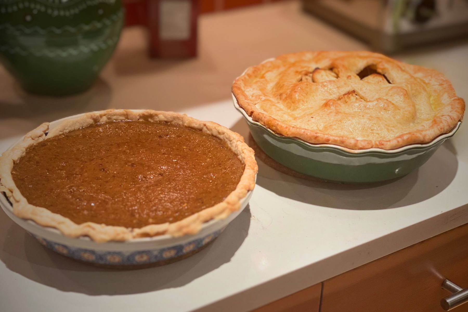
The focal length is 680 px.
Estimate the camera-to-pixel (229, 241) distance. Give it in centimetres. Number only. 70.6
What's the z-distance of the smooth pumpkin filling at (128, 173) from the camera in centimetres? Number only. 70.9
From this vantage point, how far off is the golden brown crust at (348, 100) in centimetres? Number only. 78.4
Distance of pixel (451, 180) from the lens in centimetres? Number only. 80.2
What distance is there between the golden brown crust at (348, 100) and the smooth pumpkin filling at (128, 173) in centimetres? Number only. 26.5
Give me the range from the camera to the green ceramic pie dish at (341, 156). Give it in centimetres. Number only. 71.9
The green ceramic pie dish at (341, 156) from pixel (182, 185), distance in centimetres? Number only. 16.9
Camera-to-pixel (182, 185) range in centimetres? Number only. 69.3
